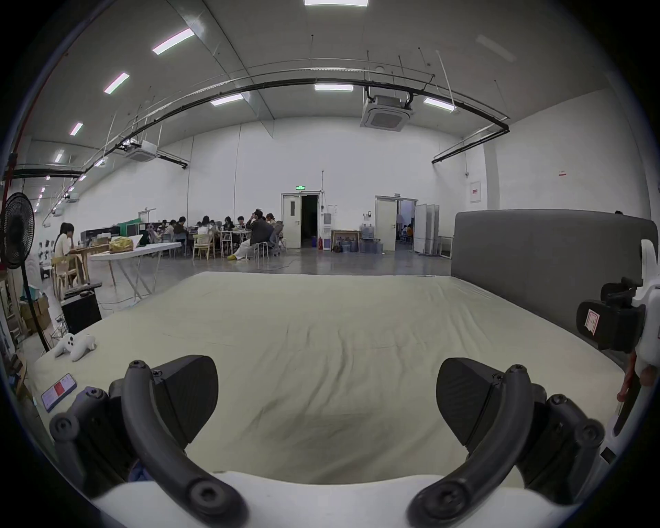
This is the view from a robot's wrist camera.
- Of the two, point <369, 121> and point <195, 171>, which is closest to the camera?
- Of point <369, 121> and point <195, 171>, the one in front from the camera's view is point <369, 121>.
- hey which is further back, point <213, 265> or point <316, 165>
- Of point <213, 265> and point <316, 165>, the camera is farther from point <316, 165>.
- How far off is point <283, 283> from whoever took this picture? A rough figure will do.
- The camera depth at point <283, 283> is 4 feet.
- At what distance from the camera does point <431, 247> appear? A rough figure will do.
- The z-distance from the camera to point <431, 247> is 21 feet.
